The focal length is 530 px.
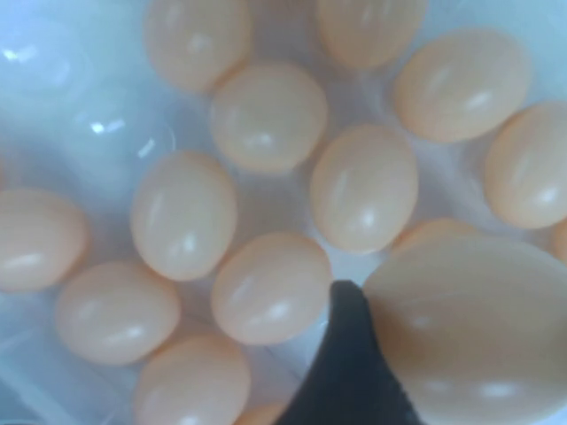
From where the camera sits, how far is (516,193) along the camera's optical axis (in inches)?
7.95

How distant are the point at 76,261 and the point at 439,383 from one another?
0.17 m

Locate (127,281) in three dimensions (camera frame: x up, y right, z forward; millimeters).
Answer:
(-26, -62, 222)

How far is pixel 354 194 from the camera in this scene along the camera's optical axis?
207 mm

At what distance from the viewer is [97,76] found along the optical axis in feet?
0.78

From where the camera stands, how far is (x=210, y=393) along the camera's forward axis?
0.22m

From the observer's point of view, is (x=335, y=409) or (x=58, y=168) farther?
(x=58, y=168)

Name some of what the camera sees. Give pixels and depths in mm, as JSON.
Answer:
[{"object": "egg", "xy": [469, 328], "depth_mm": 103}]

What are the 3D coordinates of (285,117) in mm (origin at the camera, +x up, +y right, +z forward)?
(39, 4, 205)

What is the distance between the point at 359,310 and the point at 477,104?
0.445ft

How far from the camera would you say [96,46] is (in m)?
0.24

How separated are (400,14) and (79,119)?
14.3cm

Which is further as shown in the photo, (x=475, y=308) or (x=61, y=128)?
(x=61, y=128)

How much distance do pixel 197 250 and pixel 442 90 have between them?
0.11 metres

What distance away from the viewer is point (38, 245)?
21.8 cm

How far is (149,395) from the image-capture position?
0.21 meters

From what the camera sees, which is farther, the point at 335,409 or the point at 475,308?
the point at 475,308

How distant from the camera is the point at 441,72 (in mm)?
206
